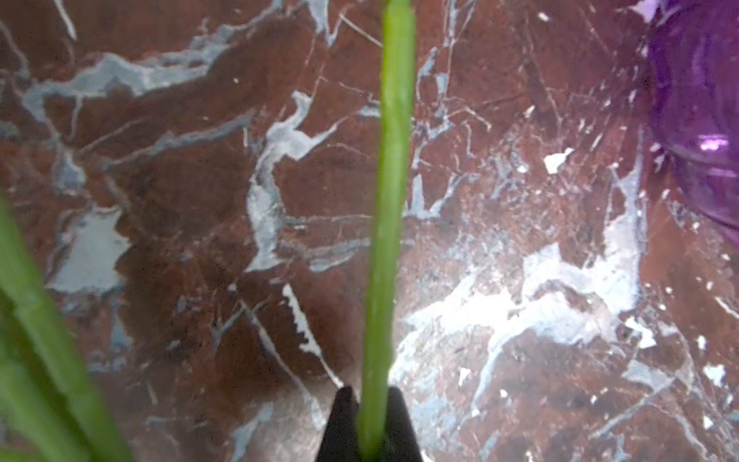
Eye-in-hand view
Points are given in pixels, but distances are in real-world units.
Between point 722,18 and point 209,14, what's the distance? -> 0.118 m
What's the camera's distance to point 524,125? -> 0.111 m
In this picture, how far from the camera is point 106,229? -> 0.099 m
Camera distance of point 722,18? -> 0.090 m
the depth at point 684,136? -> 0.106 m
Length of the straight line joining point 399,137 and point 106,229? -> 0.071 m
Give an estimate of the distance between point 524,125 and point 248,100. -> 0.072 m
